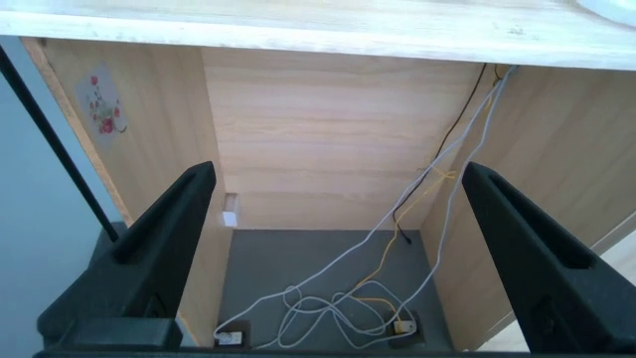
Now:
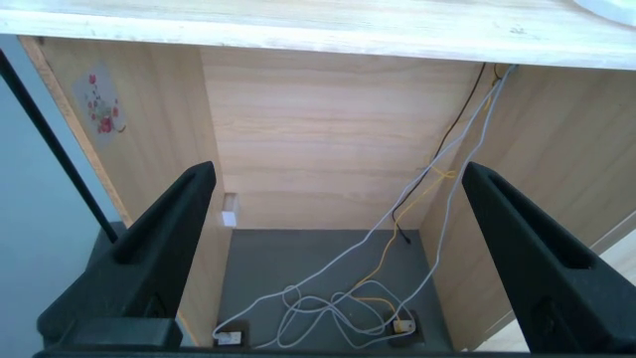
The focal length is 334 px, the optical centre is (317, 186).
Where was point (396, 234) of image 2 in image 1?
[396, 234]
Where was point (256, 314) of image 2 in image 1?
[257, 314]
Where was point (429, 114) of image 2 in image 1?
[430, 115]
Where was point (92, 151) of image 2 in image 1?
[93, 151]
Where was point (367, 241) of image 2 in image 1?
[367, 241]
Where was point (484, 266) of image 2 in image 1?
[485, 266]
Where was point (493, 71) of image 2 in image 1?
[494, 71]
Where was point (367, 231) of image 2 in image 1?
[368, 231]
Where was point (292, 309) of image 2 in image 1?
[293, 310]
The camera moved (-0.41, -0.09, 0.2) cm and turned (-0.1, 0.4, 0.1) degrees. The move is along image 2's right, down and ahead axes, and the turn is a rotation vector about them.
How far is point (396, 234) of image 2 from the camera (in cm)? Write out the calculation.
Match in image 1: (396, 234)
Lens distortion: small
Corrected for the turn = (396, 234) rotated by (0.1, -0.4, -0.1) degrees = (394, 233)
Disparity in x = 394 - 396 = -2 px, too small to triangulate
Estimated depth ≈ 125.9 cm
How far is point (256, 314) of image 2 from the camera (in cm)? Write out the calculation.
Match in image 1: (257, 314)
Lens distortion: small
Corrected for the turn = (257, 314) rotated by (0.1, -0.4, -0.1) degrees = (255, 314)
Disparity in x = 255 - 256 = -1 px, too small to triangulate
Estimated depth ≈ 104.2 cm
